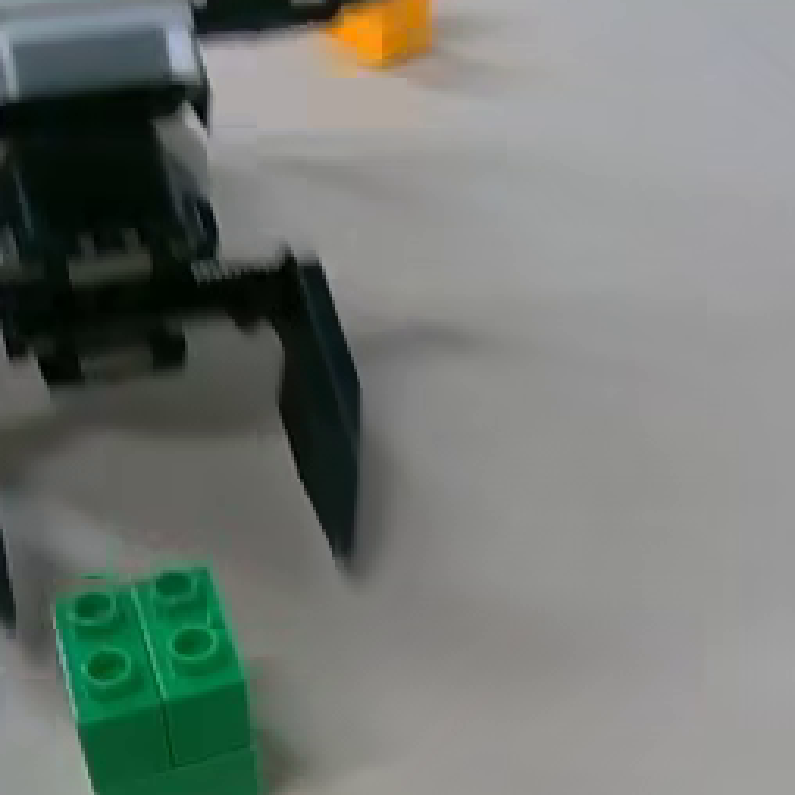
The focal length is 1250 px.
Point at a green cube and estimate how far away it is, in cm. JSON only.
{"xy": [198, 671], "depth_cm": 21.0}
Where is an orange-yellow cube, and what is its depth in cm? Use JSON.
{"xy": [386, 32], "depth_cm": 46.9}
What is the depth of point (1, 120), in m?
0.25
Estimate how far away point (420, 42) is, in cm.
48.4
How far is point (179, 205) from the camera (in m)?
0.27
